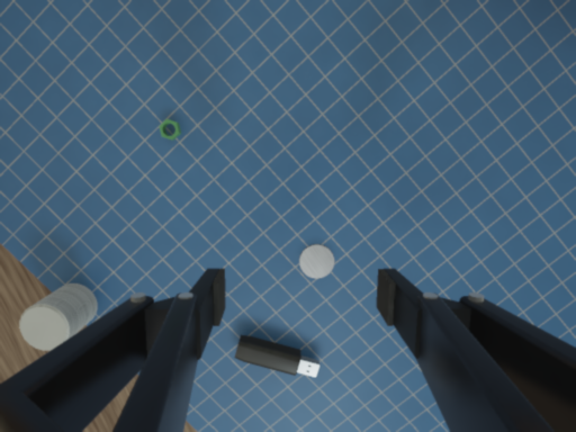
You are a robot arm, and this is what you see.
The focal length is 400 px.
(1) What is the Euclidean distance between the nut @ (163, 129) and the cylinder @ (57, 316)? No need to be exact.
Solution: 111 millimetres
(2) What is the Euclidean distance between point (3, 77) and the coin @ (316, 261)? No need to be exact.
Solution: 197 millimetres
(3) What is the Euclidean distance between point (81, 165) and the plug @ (275, 357)? No need to be exact.
Solution: 153 millimetres
